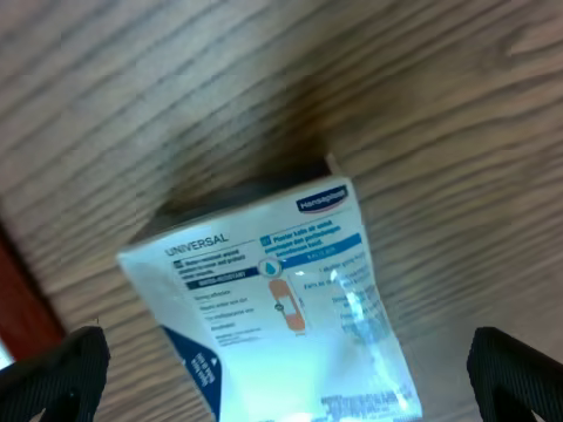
distance camera the spot at (312, 134)
A) 9.1 cm B) 24.3 cm C) 5.6 cm D) 14.9 cm
Answer: D
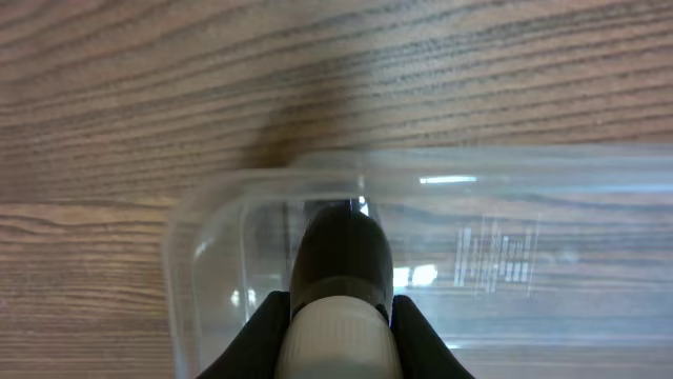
distance camera the spot at (291, 103)
A) 16.4 cm B) 23.7 cm
Answer: A
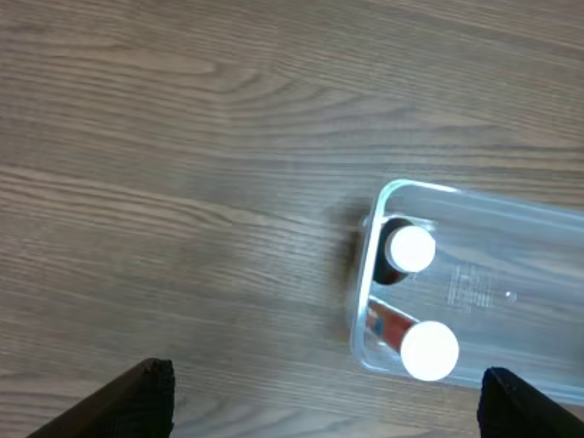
distance camera the spot at (513, 334)
A) 40.7 cm B) 26.1 cm
Answer: A
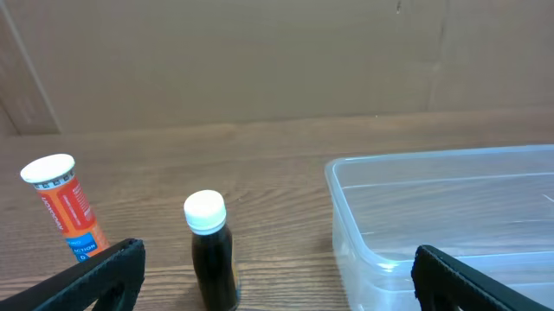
distance camera the spot at (48, 188)
A) 33.1 cm B) 21.2 cm
Answer: B
